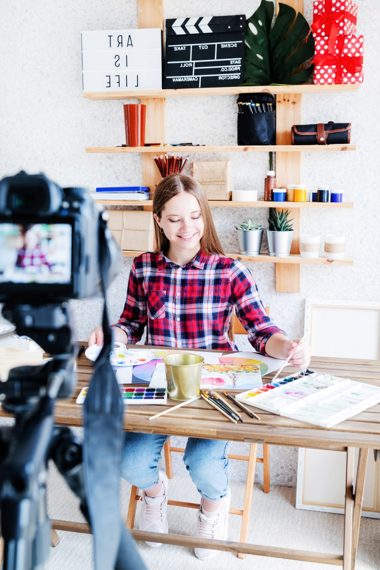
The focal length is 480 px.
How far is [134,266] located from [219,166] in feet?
2.11

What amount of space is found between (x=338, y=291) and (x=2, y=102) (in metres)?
1.94

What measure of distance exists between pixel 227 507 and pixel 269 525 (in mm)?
403

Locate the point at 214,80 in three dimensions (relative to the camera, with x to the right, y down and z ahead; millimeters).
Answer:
(110, -928, 2166)

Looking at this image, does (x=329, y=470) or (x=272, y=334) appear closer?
(x=272, y=334)

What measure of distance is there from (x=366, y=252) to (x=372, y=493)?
106cm

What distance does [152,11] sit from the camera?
2.20 metres

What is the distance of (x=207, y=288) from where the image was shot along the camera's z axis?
5.83ft

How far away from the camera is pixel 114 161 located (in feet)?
7.84

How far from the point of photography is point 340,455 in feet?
6.91

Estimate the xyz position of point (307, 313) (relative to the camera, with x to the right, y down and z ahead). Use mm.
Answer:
(547, 133, 2215)

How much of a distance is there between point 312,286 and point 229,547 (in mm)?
1219

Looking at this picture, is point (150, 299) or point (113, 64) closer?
point (150, 299)

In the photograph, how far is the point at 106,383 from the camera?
1.78 feet

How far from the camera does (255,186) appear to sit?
7.41 feet

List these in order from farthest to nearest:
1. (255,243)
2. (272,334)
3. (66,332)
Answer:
(255,243) > (272,334) > (66,332)

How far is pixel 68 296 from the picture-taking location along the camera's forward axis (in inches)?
19.2

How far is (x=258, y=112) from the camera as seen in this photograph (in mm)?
2080

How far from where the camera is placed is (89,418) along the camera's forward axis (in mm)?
518

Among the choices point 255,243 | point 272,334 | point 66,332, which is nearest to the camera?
point 66,332

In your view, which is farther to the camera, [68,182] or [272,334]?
[68,182]

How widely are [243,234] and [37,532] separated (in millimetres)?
1784

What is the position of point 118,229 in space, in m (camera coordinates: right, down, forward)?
(-0.35, -0.27, 2.34)
